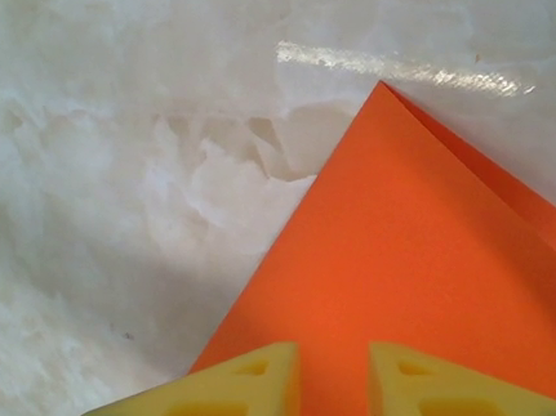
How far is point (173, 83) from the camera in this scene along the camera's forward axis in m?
0.184

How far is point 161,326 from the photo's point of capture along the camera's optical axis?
0.723 ft

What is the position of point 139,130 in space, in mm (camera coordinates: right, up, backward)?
(-52, 30, -199)

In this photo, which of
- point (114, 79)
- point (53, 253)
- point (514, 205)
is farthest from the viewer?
point (53, 253)

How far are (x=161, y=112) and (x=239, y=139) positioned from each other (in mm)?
35

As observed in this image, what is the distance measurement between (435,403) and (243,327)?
133 mm

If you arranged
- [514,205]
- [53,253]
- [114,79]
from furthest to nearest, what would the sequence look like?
[53,253], [114,79], [514,205]

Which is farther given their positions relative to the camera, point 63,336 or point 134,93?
point 63,336

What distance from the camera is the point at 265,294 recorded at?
0.187 m

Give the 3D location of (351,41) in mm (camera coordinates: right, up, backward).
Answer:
(22, 49, -146)

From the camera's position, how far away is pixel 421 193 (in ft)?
0.479

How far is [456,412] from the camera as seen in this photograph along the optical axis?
2.77 inches

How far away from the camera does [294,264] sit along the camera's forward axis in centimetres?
17.7

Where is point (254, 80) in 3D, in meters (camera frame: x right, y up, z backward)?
(-0.008, 0.042, -0.167)

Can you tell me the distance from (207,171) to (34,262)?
0.391 ft

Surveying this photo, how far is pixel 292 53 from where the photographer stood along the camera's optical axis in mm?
157

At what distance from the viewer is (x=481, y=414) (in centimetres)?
6.9

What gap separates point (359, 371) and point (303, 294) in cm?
3.2

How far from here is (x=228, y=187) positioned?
184mm

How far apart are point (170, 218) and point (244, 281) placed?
0.039 m

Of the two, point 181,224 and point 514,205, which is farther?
point 181,224

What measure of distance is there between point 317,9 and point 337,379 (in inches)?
4.84

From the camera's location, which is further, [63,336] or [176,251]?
[63,336]
